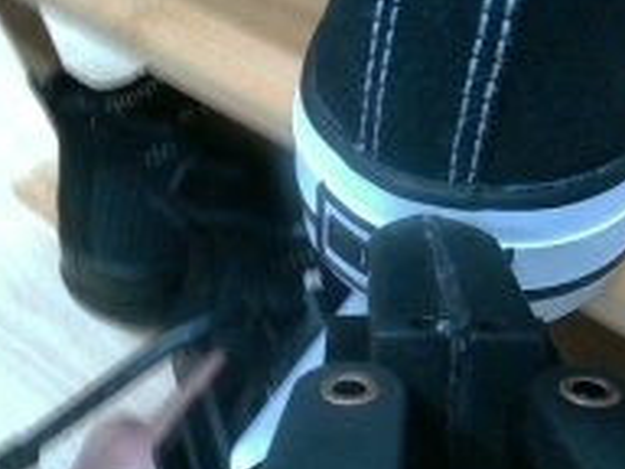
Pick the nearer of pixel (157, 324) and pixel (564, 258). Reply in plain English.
Pixel (564, 258) is nearer the lens.
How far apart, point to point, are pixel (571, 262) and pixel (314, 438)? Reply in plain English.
6.3 centimeters or so.
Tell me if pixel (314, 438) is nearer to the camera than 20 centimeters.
Yes
